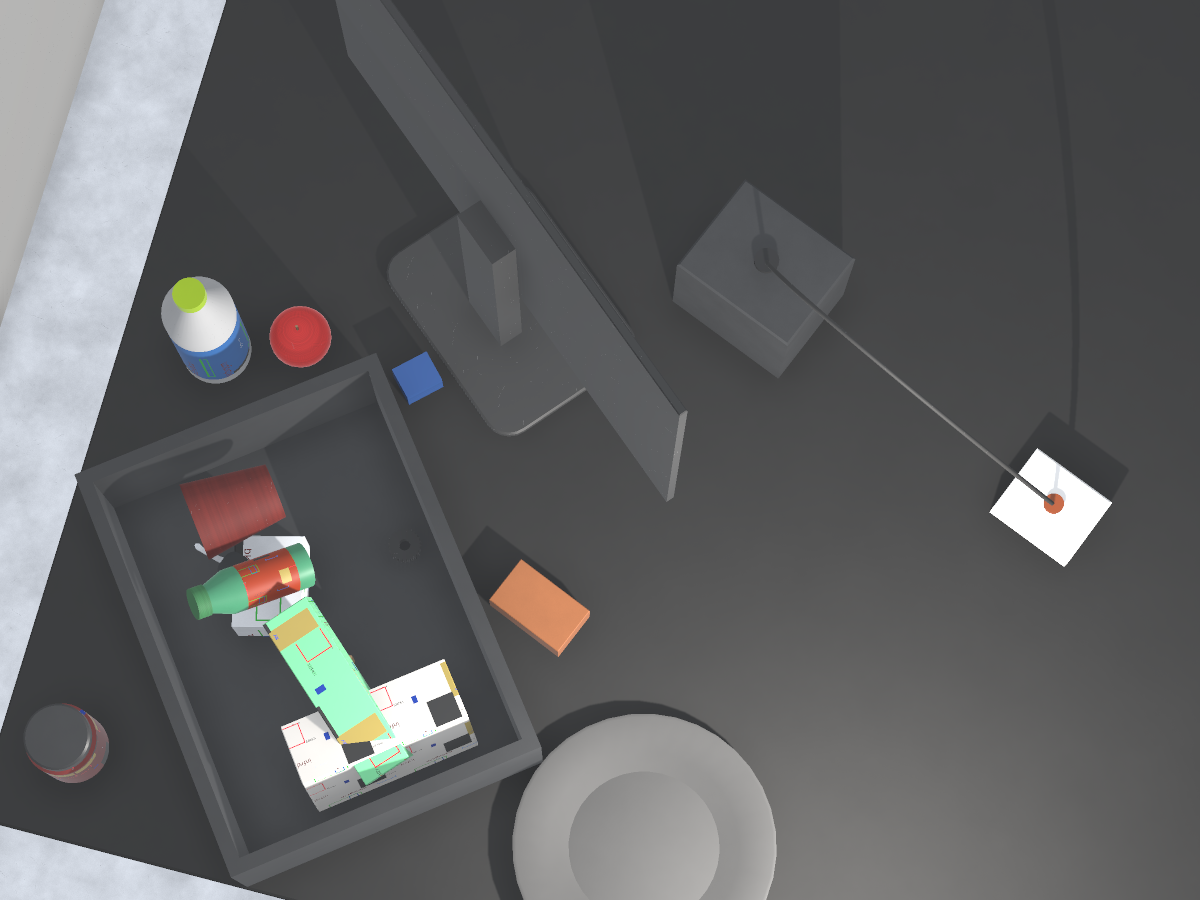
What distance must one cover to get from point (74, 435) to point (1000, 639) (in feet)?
4.021

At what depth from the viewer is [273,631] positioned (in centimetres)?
244.6

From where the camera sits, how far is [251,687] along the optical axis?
2.545 metres

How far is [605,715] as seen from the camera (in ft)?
8.349

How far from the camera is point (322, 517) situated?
258.4 centimetres

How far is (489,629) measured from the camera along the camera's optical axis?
2441 millimetres

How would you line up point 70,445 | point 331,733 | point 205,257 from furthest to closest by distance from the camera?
point 70,445
point 205,257
point 331,733

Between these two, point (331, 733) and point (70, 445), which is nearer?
point (331, 733)

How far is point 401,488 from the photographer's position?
259.1cm

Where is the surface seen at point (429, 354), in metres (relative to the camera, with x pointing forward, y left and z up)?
(2.625, 0.167, 0.094)

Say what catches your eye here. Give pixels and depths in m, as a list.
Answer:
- block (417, 378): 2.589 m
- bottle (206, 329): 2.471 m

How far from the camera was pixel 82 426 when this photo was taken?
10.576 feet

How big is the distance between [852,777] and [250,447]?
656mm

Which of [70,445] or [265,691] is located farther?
[70,445]

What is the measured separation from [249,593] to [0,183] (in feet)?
2.865

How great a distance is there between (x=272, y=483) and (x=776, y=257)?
0.516 m

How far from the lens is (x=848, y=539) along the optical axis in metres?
2.586

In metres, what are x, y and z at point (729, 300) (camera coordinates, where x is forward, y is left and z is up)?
(2.511, -0.121, 0.140)
